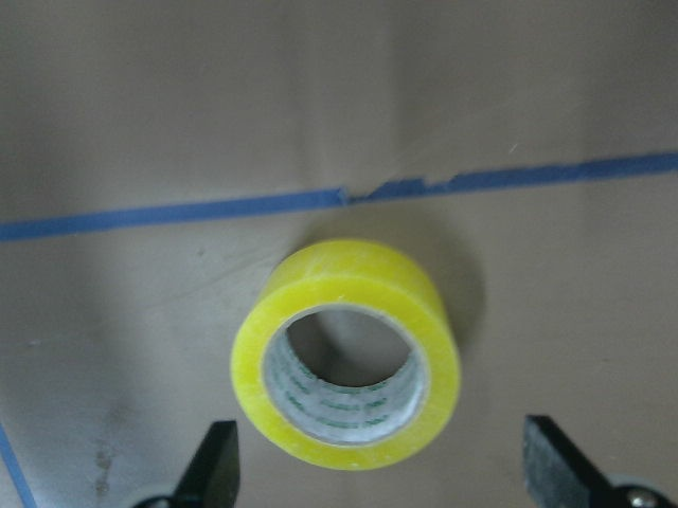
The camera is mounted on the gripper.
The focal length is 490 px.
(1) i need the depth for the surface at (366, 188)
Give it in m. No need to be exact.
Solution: 0.26 metres
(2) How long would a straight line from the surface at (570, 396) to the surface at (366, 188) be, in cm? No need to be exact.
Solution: 17 centimetres
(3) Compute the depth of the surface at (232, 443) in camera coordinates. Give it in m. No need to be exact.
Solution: 0.13 metres
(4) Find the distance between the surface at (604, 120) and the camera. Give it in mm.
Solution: 235 millimetres
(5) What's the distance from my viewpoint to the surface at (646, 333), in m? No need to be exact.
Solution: 0.27 metres
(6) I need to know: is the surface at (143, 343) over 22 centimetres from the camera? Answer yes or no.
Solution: yes
